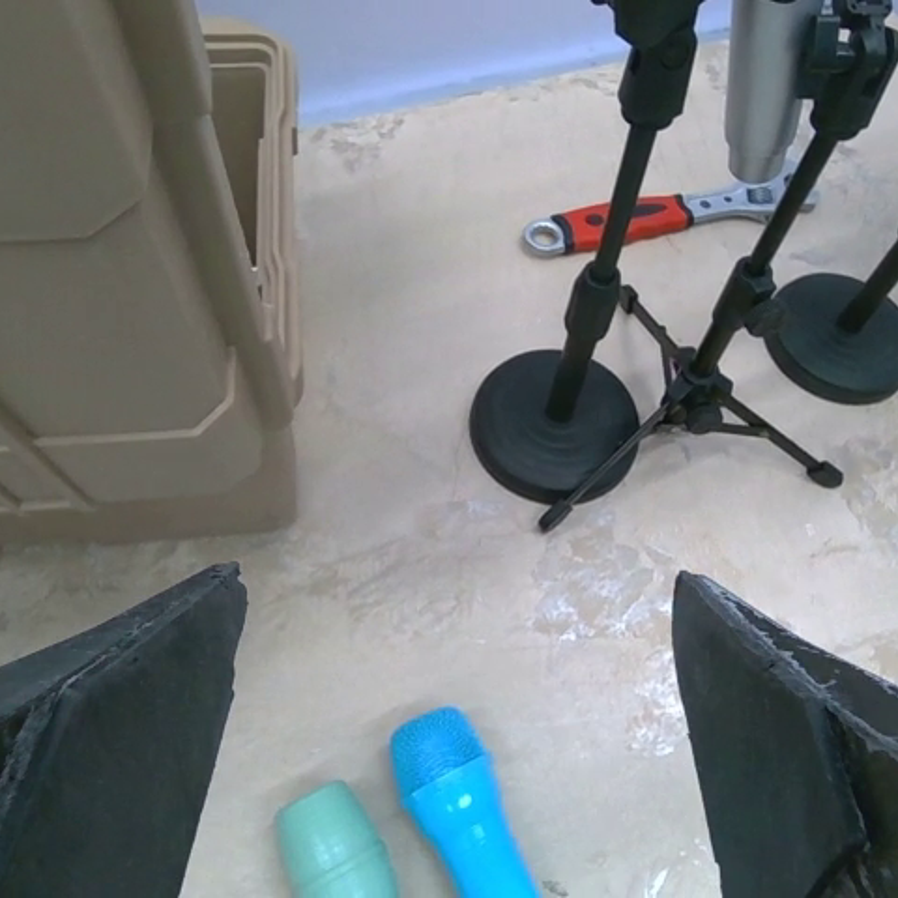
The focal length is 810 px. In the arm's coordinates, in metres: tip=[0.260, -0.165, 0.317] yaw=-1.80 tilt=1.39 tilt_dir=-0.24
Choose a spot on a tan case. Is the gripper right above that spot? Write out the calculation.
Tan case: at (2, 350)
Going straight down, the gripper lands at: (435, 800)
Gap right in the image ~ -0.104 m
Gap up in the image ~ 0.057 m
Image right, in the arm's axes = (cos(yaw), sin(yaw)) = (cos(-1.80), sin(-1.80)) = (-0.227, -0.974)
Image up, in the arm's axes = (-sin(yaw), cos(yaw)) = (0.974, -0.227)
Move = gap right * image right + gap up * image up = -0.104 * (-0.227, -0.974) + 0.057 * (0.974, -0.227) = (0.079, 0.088) m
New position = tip + move = (0.260, -0.165) + (0.079, 0.088) = (0.339, -0.077) m
Length of the move = sqrt(0.079**2 + 0.088**2) = 0.118 m
Lined up (within 0.02 m)? 0.118 >= 0.02, so no
